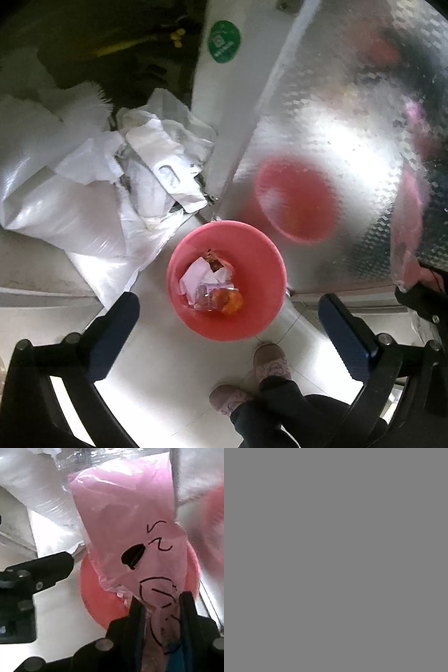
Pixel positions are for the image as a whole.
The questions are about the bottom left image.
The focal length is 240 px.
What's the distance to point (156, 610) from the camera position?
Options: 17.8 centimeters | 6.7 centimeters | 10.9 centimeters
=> 10.9 centimeters
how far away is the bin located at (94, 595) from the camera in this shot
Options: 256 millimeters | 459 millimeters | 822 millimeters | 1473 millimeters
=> 459 millimeters
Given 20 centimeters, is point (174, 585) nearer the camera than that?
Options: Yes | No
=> Yes
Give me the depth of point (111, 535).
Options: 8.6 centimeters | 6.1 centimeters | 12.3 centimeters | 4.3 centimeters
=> 12.3 centimeters
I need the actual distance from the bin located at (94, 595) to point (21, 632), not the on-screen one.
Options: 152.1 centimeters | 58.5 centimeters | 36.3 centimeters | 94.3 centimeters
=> 36.3 centimeters
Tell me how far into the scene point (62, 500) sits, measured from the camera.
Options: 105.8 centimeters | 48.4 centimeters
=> 48.4 centimeters
